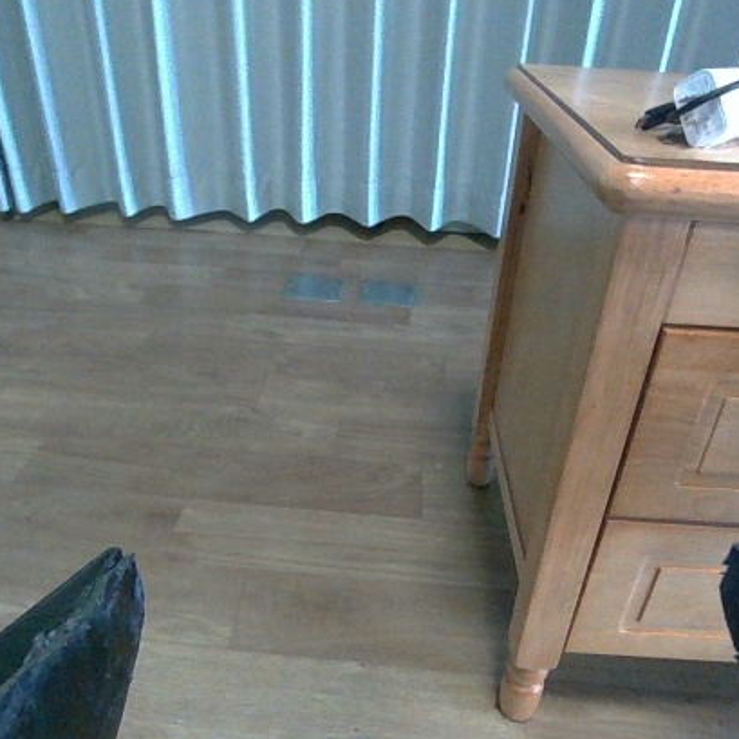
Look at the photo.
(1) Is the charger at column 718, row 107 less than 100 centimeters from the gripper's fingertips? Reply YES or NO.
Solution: YES
